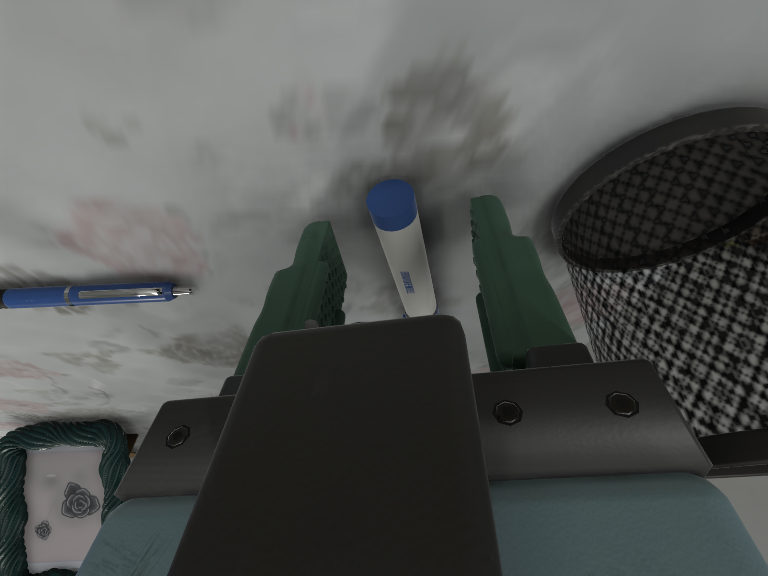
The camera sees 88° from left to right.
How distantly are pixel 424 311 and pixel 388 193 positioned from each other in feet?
0.255

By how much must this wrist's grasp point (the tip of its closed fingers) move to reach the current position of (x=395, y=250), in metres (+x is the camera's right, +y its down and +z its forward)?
(-0.003, 0.005, -0.004)

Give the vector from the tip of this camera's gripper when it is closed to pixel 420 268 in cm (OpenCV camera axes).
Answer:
(0.8, 1.1, 1.1)

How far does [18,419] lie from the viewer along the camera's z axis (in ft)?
1.478

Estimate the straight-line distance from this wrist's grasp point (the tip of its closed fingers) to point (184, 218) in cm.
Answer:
8.8

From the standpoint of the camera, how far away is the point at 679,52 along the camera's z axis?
0.107 m

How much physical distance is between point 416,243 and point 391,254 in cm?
1.1

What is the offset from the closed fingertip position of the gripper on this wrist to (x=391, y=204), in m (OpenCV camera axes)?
(-0.005, -0.010, -0.020)

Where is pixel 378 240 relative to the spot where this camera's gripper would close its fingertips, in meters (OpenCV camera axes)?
(-0.010, -0.002, 0.021)

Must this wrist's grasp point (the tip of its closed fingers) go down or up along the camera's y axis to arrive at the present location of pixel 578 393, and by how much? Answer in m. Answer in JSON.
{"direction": "down", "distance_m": 0.037}

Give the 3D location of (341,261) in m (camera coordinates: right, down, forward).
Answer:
(-0.017, -0.011, 0.162)

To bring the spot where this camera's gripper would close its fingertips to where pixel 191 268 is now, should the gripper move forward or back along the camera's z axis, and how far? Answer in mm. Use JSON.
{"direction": "forward", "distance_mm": 34}

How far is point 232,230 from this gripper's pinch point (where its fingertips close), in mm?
73

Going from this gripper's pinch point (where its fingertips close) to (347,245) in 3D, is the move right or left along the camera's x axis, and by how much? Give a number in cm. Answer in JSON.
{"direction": "left", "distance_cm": 2.4}

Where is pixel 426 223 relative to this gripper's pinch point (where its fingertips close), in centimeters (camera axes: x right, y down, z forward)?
(1.0, -0.8, 1.1)

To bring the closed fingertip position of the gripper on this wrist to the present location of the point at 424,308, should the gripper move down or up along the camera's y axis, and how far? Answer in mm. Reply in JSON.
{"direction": "down", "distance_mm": 29}

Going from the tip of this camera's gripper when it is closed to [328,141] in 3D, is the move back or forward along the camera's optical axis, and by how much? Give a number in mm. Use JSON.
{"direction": "back", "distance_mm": 28}

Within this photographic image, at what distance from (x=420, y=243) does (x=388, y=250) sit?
13 mm

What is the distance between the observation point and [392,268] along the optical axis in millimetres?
169

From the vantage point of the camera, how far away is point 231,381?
0.095 m
